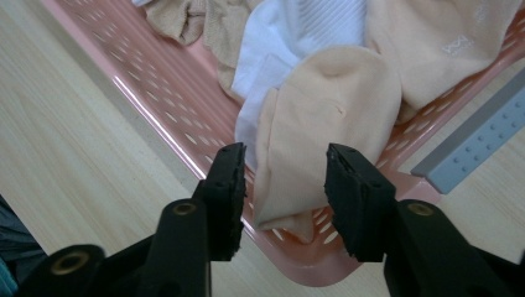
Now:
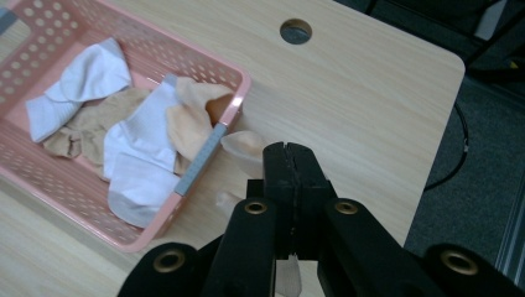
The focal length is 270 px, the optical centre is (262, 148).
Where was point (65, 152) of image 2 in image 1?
[176, 33]
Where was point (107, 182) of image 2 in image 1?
[235, 101]
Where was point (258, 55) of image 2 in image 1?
out of view
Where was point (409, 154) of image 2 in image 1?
out of view
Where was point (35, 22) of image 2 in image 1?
out of view
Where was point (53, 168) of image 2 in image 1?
[156, 57]
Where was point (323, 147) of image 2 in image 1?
out of view
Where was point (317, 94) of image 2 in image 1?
out of view
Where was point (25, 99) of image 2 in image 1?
out of view
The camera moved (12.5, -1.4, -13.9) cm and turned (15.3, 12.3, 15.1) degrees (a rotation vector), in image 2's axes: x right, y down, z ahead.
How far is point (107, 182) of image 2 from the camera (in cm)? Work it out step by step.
In image 1: (235, 101)
Lens distortion: small
With the camera's turn undone = (235, 101) rotated by (-15.3, -12.3, -15.1) degrees = (173, 190)
Shift in x = 173 - 107 = 66 px
Pixels from centre = 173 - 262 = -89 px
Depth = (focal length * move right - pixels from centre * move ahead) / shift = (270 * 12.5 - (-89) * (-13.9)) / 66 = (3375 - 1237.1) / 66 = 2137.9 / 66 = 32.4 cm
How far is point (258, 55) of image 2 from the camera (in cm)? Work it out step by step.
In image 1: out of view, so can't triangulate
Depth by eye: about 39.1 cm
